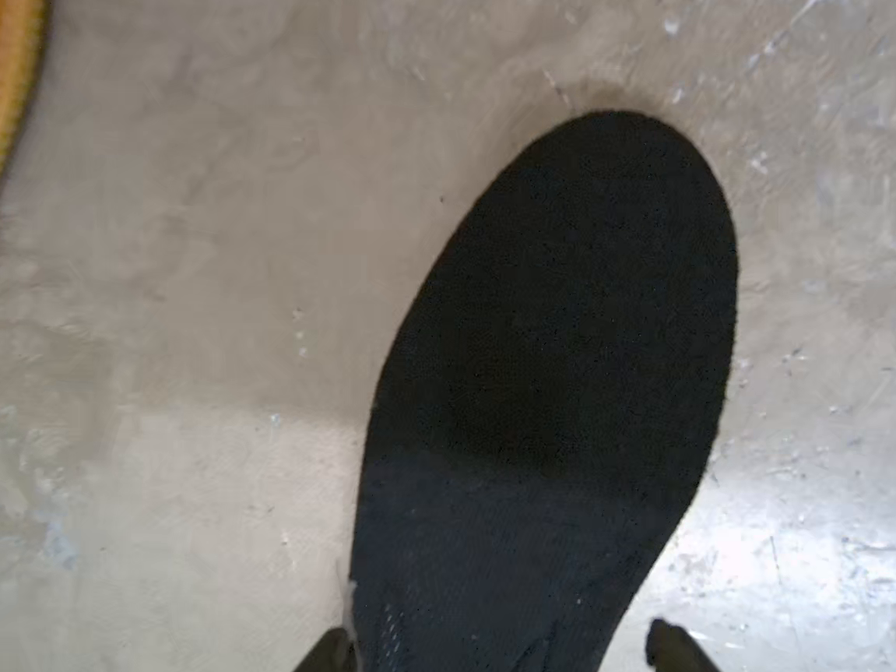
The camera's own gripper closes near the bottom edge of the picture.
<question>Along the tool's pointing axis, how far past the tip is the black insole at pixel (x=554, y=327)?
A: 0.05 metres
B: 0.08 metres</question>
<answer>A</answer>
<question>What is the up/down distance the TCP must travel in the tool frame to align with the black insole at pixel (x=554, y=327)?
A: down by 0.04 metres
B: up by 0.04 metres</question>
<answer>B</answer>
